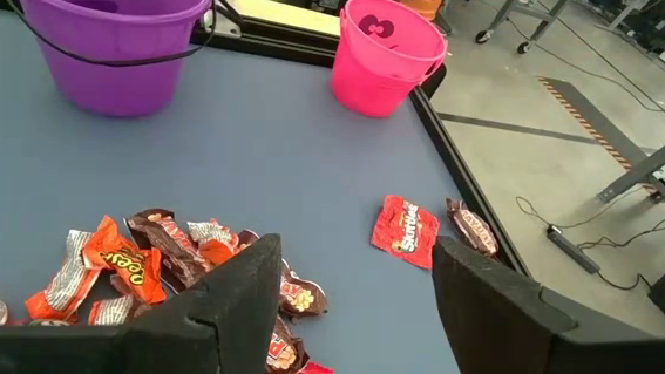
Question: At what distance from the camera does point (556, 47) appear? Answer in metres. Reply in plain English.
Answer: The depth is 4.206 m.

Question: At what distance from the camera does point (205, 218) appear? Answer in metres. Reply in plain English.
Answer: The depth is 0.349 m.

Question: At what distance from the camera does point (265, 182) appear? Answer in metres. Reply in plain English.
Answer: The depth is 0.403 m.

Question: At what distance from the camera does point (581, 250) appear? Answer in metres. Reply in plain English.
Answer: The depth is 1.944 m.

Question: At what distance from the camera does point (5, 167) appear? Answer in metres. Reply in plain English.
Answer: The depth is 0.310 m.

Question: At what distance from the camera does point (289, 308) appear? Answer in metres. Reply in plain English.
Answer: The depth is 0.308 m.

